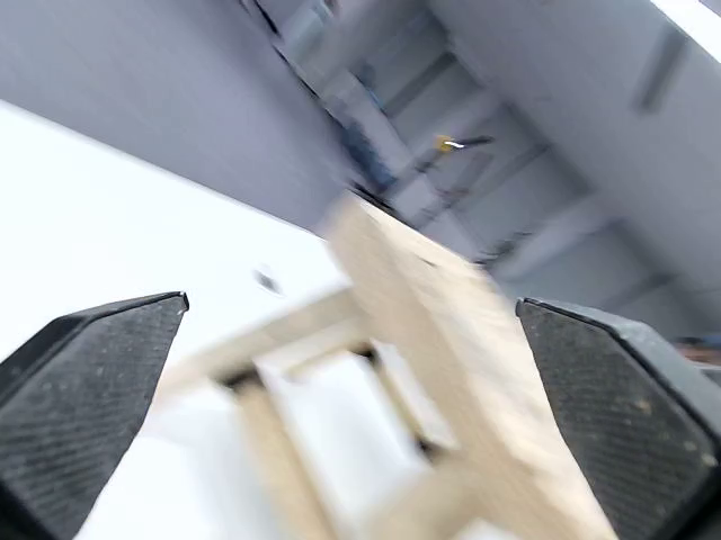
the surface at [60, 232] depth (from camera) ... 28.2cm
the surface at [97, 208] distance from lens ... 32.3cm
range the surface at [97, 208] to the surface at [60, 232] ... 5.0cm
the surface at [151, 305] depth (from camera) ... 8.3cm
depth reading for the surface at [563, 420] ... 8.0cm
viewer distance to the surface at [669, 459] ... 4.8cm
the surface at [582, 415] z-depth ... 7.1cm
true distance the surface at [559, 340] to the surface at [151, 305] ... 9.8cm
